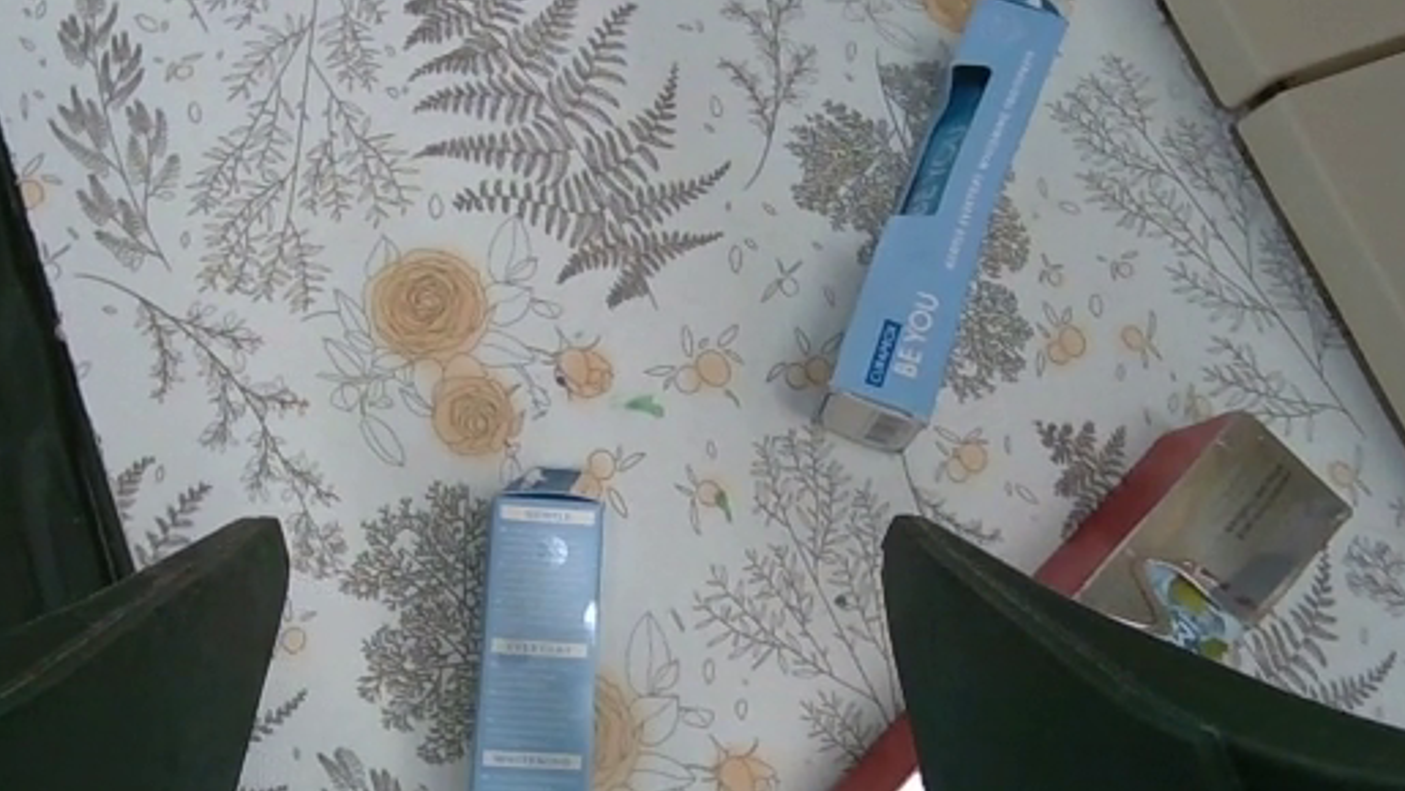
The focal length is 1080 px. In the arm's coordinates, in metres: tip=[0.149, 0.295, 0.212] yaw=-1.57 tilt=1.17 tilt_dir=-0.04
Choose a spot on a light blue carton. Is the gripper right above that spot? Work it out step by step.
Light blue carton: at (527, 789)
Spot straight below the gripper: (528, 638)
Gap right in the image ≈ 0.001 m
Gap up in the image ≈ -0.040 m
Image right, in the arm's axes = (cos(yaw), sin(yaw)) = (cos(-1.57), sin(-1.57)) = (0.001, -1.000)
Image up, in the arm's axes = (-sin(yaw), cos(yaw)) = (1.000, 0.001)
Move = gap right × image right + gap up × image up = 0.001 × (0.001, -1.000) + (-0.040) × (1.000, 0.001) = (-0.040, -0.001) m
Goal = tip + move = (0.149, 0.295) + (-0.040, -0.001) = (0.109, 0.294) m
Distance to move = √((-0.040)² + (-0.001)²) = 0.040 m
Lined up (within 0.02 m)? 0.040 ≥ 0.02, so no
